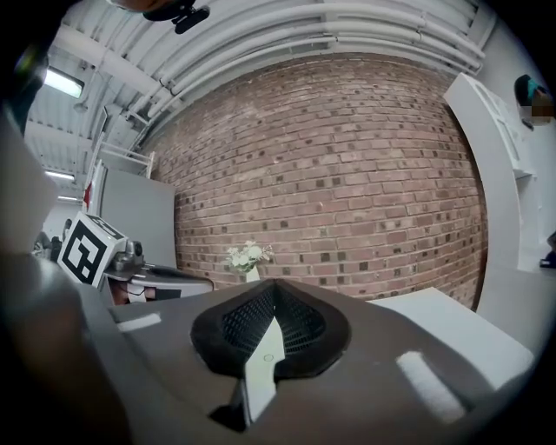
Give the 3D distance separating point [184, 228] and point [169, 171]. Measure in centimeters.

59.0

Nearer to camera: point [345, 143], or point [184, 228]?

point [345, 143]

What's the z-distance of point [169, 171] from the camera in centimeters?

96.0

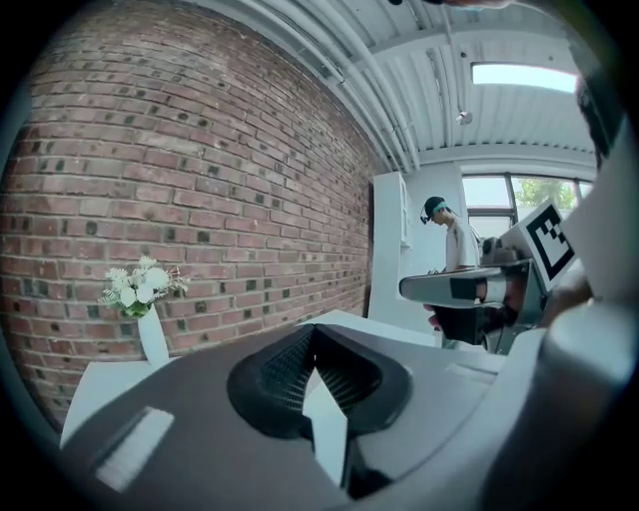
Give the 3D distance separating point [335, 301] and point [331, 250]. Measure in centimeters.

36.9

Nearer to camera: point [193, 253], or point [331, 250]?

point [193, 253]

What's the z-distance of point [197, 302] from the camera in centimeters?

40.5

